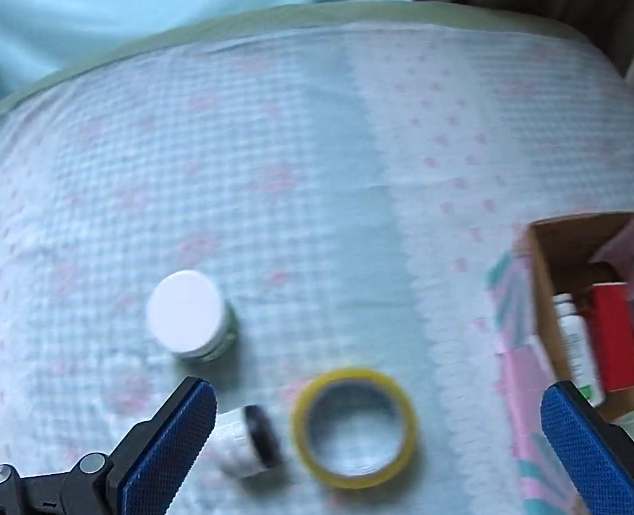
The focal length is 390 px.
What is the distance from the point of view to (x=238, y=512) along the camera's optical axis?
27.3 cm

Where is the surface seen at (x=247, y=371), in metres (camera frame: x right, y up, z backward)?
(-0.062, -0.097, -0.324)

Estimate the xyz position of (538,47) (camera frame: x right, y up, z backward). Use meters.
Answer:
(0.333, 0.342, -0.475)

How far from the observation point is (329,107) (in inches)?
17.07

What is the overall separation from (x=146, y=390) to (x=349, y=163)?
0.992 feet

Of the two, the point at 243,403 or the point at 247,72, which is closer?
the point at 243,403

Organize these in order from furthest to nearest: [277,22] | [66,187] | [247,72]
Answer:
[277,22]
[247,72]
[66,187]

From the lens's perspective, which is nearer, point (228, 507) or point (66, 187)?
point (228, 507)

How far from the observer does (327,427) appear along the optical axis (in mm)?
302

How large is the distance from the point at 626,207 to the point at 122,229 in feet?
1.942

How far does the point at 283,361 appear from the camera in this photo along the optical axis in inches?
12.83

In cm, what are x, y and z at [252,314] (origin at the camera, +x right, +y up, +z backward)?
(-5.9, -5.0, -34.3)

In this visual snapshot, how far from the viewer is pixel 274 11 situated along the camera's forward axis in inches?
20.99

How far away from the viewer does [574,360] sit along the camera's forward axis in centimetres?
25.7

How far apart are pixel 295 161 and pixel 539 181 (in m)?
0.275

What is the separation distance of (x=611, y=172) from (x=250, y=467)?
52.2 cm

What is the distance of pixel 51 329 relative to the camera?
0.343 meters

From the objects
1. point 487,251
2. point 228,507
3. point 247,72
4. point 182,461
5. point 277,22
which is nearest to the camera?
point 182,461

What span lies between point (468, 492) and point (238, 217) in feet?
1.096

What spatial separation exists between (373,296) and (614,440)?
11.11 inches

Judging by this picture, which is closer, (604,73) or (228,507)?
(228,507)

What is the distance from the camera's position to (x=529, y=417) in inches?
10.50

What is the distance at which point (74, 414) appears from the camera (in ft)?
1.011
